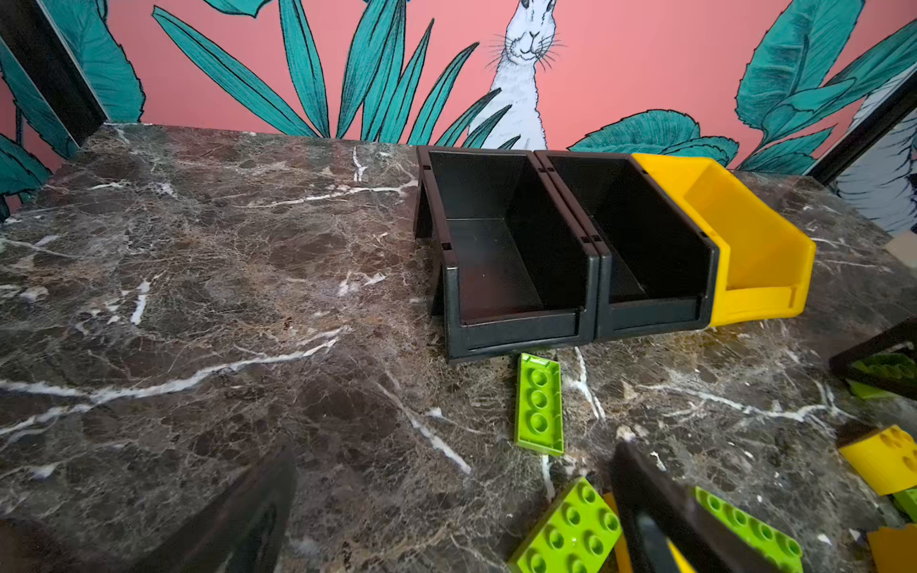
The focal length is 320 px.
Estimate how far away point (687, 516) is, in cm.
6.6
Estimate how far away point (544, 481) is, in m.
0.21
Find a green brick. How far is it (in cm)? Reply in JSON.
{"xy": [781, 550], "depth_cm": 20.2}
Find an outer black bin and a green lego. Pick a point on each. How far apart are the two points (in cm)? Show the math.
Outer black bin: pixel (517, 257), depth: about 33.9 cm
Green lego: pixel (539, 412), depth: about 23.2 cm
Difference across the image: about 11.0 cm
Depth difference = 33.9 - 23.2 = 10.7 cm
Distance = sqrt(difference across the image^2 + depth difference^2) = sqrt(11.0^2 + 10.7^2) = 15.3 cm
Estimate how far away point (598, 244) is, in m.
0.25
